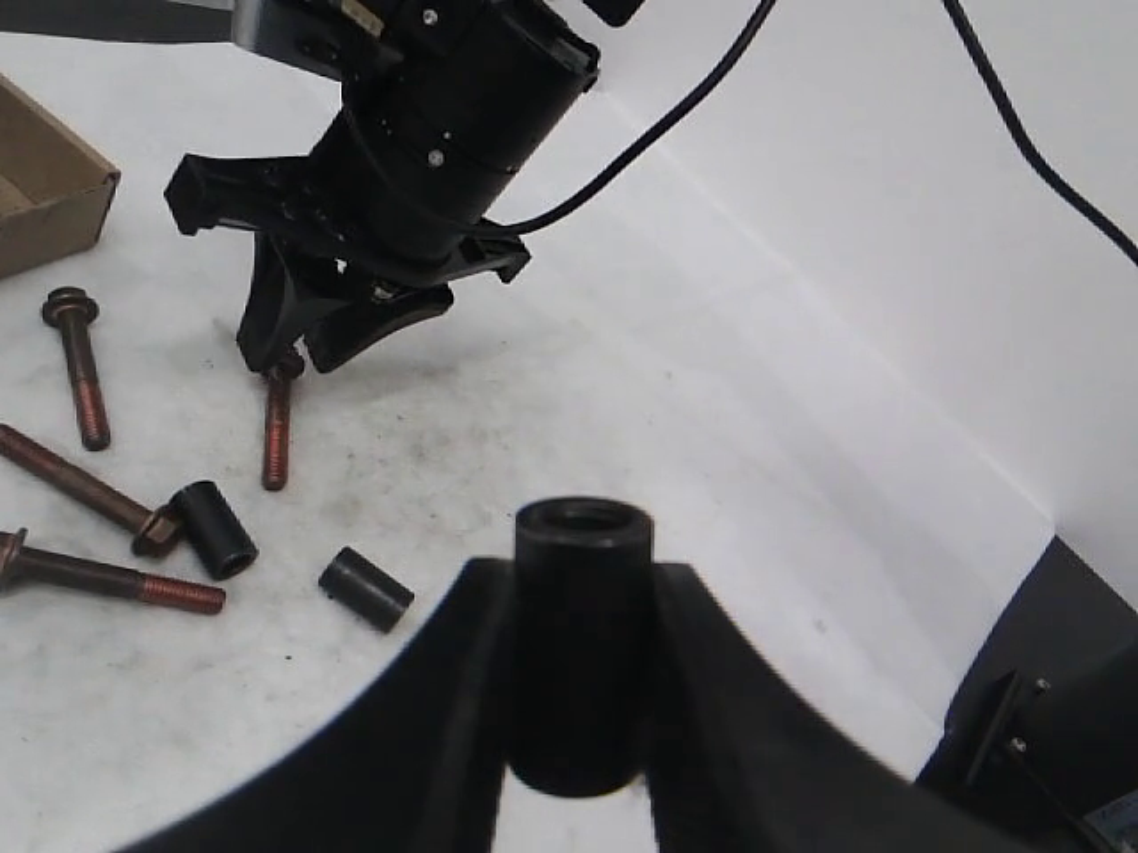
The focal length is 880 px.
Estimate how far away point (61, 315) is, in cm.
35.0
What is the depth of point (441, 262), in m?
0.355
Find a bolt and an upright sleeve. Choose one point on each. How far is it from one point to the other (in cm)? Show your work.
Bolt: at (276, 427), depth ≈ 36.5 cm
Upright sleeve: at (582, 649), depth ≈ 10.3 cm
Offset in the image plane ≈ 12.4 cm
Depth offset = 36.5 - 10.3 = 26.2 cm
Distance = √(offset in the image plane² + depth offset²) = √(12.4² + 26.2²) = 29.0 cm
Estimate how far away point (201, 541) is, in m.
0.309
